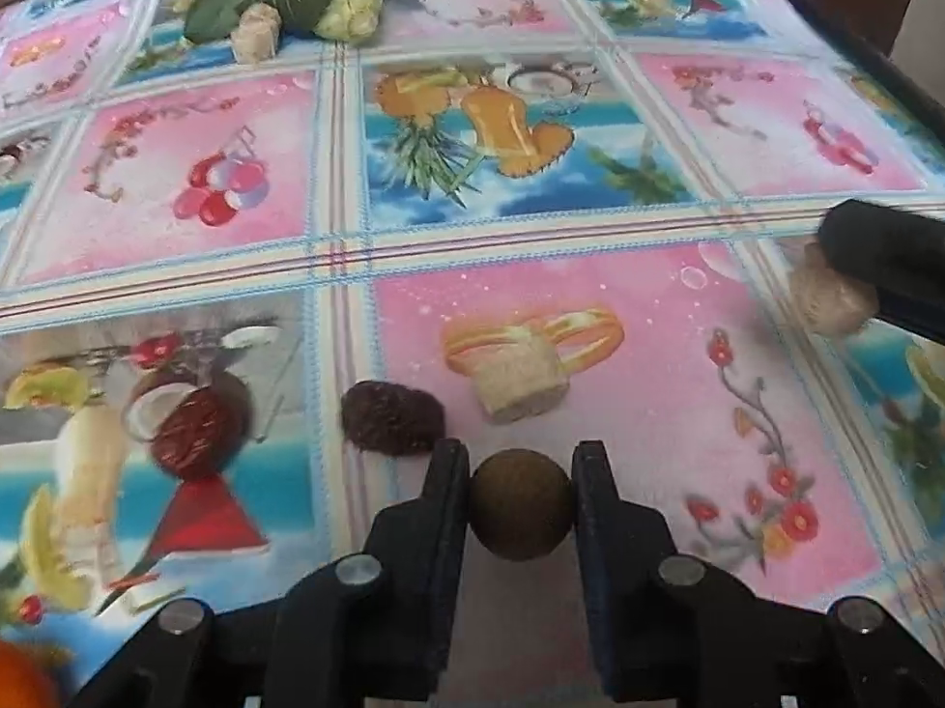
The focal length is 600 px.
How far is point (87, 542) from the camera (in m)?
0.117
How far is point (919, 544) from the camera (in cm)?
13.5
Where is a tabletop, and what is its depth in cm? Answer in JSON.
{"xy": [768, 154], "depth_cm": 25.0}
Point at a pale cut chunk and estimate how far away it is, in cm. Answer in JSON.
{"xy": [522, 381], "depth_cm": 15.9}
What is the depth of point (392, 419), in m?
0.144
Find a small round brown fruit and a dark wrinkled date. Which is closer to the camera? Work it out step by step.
Small round brown fruit: at (522, 506), depth ≈ 10.8 cm
Dark wrinkled date: at (391, 416), depth ≈ 14.4 cm
Depths: 10.8 < 14.4
Closer to the camera: small round brown fruit
